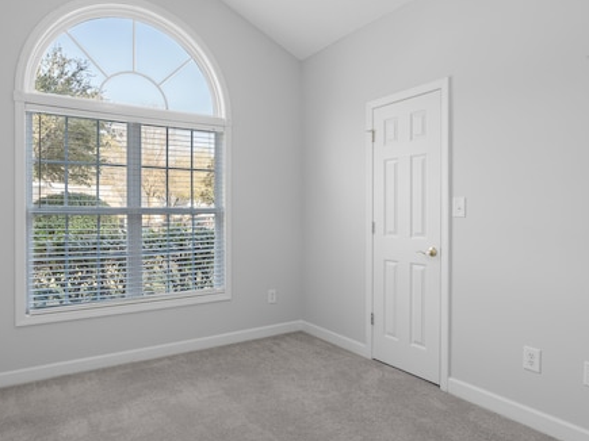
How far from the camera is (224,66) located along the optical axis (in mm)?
3679

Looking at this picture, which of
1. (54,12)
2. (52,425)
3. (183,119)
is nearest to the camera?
(52,425)

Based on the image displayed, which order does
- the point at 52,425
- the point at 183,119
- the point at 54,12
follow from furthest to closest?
the point at 183,119
the point at 54,12
the point at 52,425

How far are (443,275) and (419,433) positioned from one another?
100 centimetres

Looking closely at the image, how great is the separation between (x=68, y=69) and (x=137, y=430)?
8.41 feet

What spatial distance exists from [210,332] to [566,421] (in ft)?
8.28

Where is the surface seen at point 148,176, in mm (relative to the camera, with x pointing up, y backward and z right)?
(361, -3383, -1202)

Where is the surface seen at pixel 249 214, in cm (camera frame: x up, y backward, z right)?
(6, -386, -42)

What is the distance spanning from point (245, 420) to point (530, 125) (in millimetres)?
2303

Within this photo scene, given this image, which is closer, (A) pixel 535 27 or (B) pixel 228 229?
(A) pixel 535 27

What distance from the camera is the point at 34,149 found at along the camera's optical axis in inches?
114

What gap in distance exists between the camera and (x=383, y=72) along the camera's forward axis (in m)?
3.32

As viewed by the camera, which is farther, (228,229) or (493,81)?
(228,229)

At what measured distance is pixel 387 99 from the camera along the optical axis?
327 centimetres

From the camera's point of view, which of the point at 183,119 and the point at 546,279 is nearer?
the point at 546,279

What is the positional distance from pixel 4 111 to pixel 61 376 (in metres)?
1.90

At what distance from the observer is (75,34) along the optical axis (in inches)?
120

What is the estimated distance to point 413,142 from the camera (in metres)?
3.09

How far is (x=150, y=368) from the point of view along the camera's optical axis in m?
3.14

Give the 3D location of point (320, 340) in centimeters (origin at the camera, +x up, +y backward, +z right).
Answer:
(-109, -393, 22)

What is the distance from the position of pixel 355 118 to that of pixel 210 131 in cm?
124

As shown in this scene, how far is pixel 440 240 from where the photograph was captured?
115 inches

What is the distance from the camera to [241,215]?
3.80 metres
